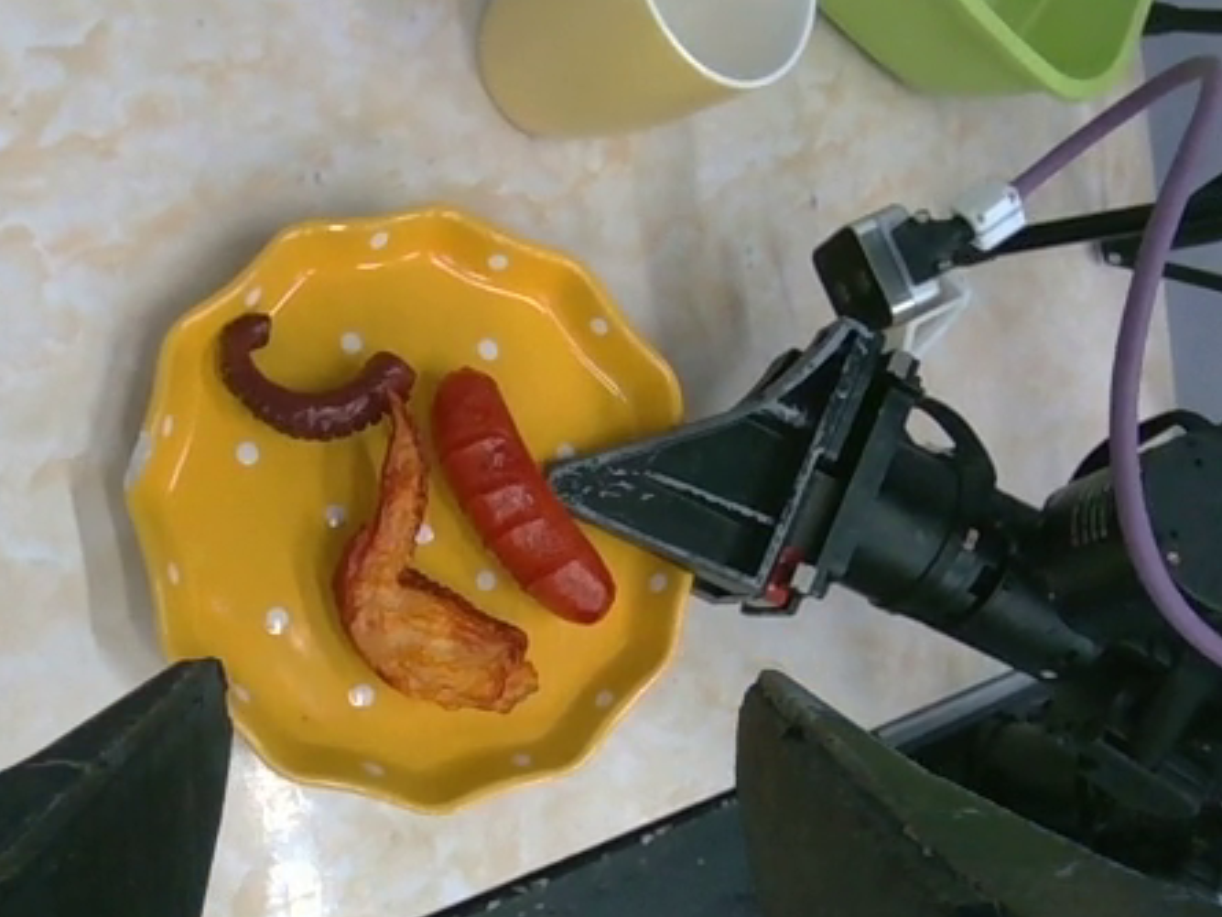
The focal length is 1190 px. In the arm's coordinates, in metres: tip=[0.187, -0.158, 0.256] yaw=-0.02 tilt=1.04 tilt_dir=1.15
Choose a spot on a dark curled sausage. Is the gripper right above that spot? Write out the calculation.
Dark curled sausage: pixel (319, 415)
Going straight down, the gripper lands at: (25, 642)
Error right in the picture ≈ 0.080 m
Error up in the picture ≈ 0.071 m
Picture right, in the arm's axes = (cos(yaw), sin(yaw)) = (cos(-0.02), sin(-0.02)) = (1.000, -0.020)
Picture up, in the arm's axes = (-sin(yaw), cos(yaw)) = (0.020, 1.000)
Move = error right × picture right + error up × picture up = 0.080 × (1.000, -0.020) + 0.071 × (0.020, 1.000) = (0.081, 0.069) m
Goal = tip + move = (0.187, -0.158) + (0.081, 0.069) = (0.268, -0.089) m
Distance to move = √(0.081² + 0.069²) = 0.106 m
Lined up (within 0.02 m)? 0.106 ≥ 0.02, so no
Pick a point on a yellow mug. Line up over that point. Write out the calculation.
Yellow mug: pixel (652, 17)
Going straight down, the gripper lands at: (25, 642)
Error right in the picture ≈ 0.154 m
Error up in the picture ≈ 0.189 m
Picture right, in the arm's axes = (cos(yaw), sin(yaw)) = (cos(-0.02), sin(-0.02)) = (1.000, -0.020)
Picture up, in the arm's axes = (-sin(yaw), cos(yaw)) = (0.020, 1.000)
Move = error right × picture right + error up × picture up = 0.154 × (1.000, -0.020) + 0.189 × (0.020, 1.000) = (0.158, 0.186) m
Goal = tip + move = (0.187, -0.158) + (0.158, 0.186) = (0.345, 0.028) m
Distance to move = √(0.158² + 0.186²) = 0.244 m
Lined up before the move (within 0.02 m)? 0.244 ≥ 0.02, so no
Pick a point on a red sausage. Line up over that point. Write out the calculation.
Red sausage: pixel (528, 531)
Going straight down, the gripper lands at: (25, 642)
Error right in the picture ≈ 0.141 m
Error up in the picture ≈ 0.036 m
Picture right, in the arm's axes = (cos(yaw), sin(yaw)) = (cos(-0.02), sin(-0.02)) = (1.000, -0.020)
Picture up, in the arm's axes = (-sin(yaw), cos(yaw)) = (0.020, 1.000)
Move = error right × picture right + error up × picture up = 0.141 × (1.000, -0.020) + 0.036 × (0.020, 1.000) = (0.142, 0.033) m
Goal = tip + move = (0.187, -0.158) + (0.142, 0.033) = (0.329, -0.125) m
Distance to move = √(0.142² + 0.033²) = 0.146 m
Lined up before the move (within 0.02 m)? 0.146 ≥ 0.02, so no
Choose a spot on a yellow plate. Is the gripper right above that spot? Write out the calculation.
Yellow plate: pixel (407, 284)
Going straight down, the gripper lands at: (25, 642)
Error right in the picture ≈ 0.116 m
Error up in the picture ≈ 0.119 m
Picture right, in the arm's axes = (cos(yaw), sin(yaw)) = (cos(-0.02), sin(-0.02)) = (1.000, -0.020)
Picture up, in the arm's axes = (-sin(yaw), cos(yaw)) = (0.020, 1.000)
Move = error right × picture right + error up × picture up = 0.116 × (1.000, -0.020) + 0.119 × (0.020, 1.000) = (0.118, 0.117) m
Goal = tip + move = (0.187, -0.158) + (0.118, 0.117) = (0.305, -0.041) m
Distance to move = √(0.118² + 0.117²) = 0.166 m
Lined up (within 0.02 m)? 0.166 ≥ 0.02, so no
